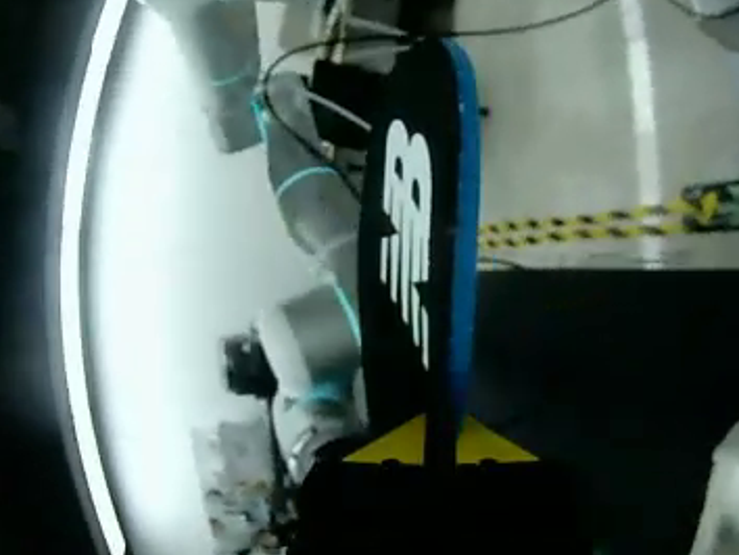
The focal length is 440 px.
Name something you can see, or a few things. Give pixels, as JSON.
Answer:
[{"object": "insole", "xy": [418, 249]}]

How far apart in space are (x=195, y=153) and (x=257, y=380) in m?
1.592

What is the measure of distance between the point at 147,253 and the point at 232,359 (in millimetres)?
963

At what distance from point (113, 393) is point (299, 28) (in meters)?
3.044

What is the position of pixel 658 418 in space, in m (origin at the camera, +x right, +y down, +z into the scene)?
(0.321, 0.170, 0.406)

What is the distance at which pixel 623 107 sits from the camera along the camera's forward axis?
1.290m

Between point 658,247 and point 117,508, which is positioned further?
point 117,508

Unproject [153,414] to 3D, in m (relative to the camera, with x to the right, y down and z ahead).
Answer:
(-1.602, 0.992, 2.837)

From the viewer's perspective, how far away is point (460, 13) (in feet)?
8.160

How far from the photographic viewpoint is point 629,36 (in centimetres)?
120.5

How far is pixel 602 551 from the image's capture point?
472 millimetres

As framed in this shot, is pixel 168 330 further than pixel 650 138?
Yes

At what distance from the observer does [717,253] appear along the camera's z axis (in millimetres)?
963

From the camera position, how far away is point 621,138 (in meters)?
1.316

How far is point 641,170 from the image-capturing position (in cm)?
123.0

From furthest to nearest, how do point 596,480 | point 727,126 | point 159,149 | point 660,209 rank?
1. point 159,149
2. point 660,209
3. point 727,126
4. point 596,480

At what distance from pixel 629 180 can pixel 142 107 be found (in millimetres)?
3076

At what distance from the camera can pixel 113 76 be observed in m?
2.655
